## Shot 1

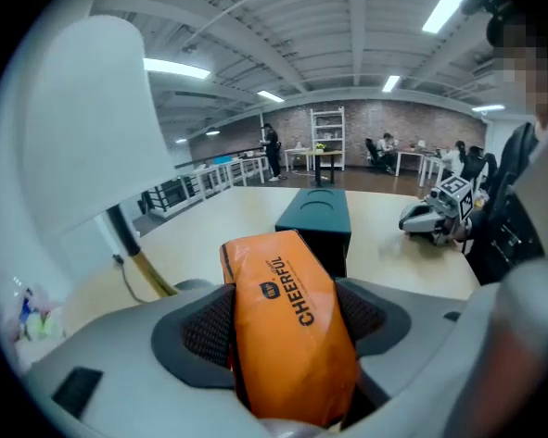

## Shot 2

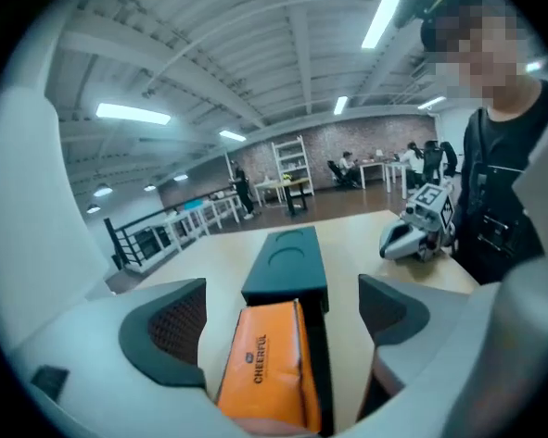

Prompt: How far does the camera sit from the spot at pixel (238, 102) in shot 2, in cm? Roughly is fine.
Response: Relative to the camera, the spot at pixel (238, 102) in shot 2 sits at a depth of 227 centimetres.

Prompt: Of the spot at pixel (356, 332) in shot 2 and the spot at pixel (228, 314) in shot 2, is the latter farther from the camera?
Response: Yes.

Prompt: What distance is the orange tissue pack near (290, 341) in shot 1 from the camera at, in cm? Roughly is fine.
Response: The photo places the orange tissue pack near (290, 341) in shot 1 at a depth of 6 centimetres.

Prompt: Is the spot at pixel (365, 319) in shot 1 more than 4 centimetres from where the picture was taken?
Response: Yes.

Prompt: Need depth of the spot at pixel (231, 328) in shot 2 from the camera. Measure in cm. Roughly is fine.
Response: Looking through the camera, the spot at pixel (231, 328) in shot 2 is about 23 centimetres away.

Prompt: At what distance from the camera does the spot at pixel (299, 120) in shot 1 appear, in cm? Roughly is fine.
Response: The spot at pixel (299, 120) in shot 1 has a depth from the camera of 378 centimetres.

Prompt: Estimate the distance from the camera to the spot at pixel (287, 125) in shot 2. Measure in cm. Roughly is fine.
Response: The range from the camera to the spot at pixel (287, 125) in shot 2 is 390 centimetres.

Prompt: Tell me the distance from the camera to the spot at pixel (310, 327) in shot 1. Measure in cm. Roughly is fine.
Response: The spot at pixel (310, 327) in shot 1 sits 6 centimetres from the camera.

